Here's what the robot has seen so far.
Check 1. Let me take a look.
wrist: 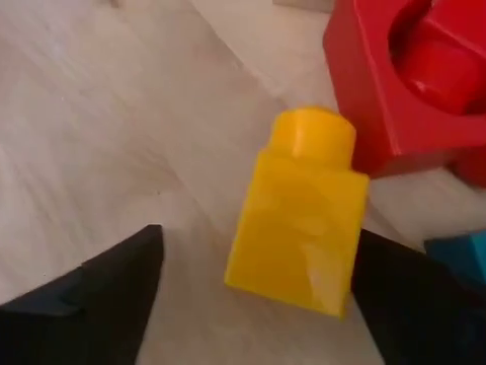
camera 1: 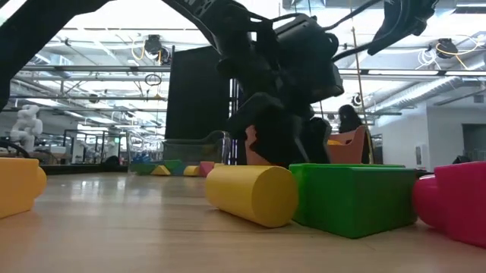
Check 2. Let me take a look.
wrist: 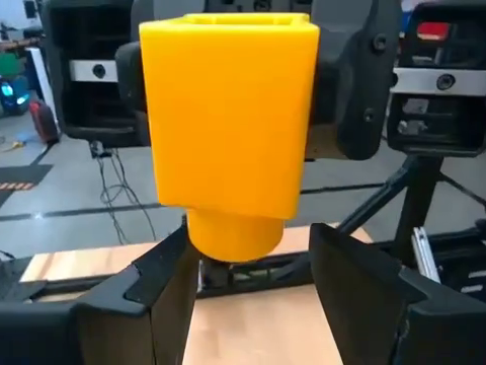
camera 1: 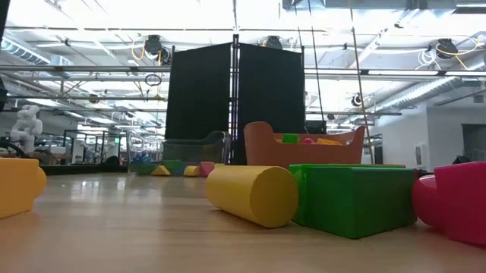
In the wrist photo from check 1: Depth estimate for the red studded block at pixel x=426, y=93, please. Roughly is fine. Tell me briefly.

About 0.10 m from the camera.

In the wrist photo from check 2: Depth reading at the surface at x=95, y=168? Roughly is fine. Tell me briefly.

That's 2.88 m.

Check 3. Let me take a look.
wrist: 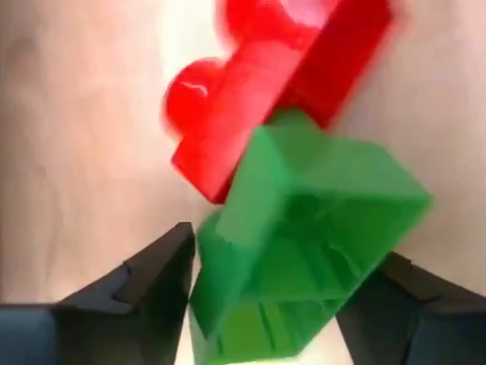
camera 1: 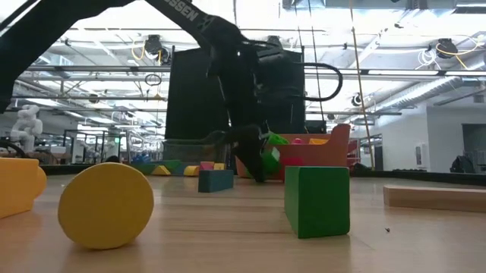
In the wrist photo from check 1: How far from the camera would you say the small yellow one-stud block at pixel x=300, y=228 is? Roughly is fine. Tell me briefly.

Roughly 0.08 m from the viewpoint.

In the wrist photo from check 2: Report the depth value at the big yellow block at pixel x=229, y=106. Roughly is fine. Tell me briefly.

Roughly 0.06 m.

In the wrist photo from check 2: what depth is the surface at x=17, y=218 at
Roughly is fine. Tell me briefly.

2.20 m from the camera.

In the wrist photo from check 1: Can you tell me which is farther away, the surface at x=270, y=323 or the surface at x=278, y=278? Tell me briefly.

The surface at x=270, y=323 is deeper.

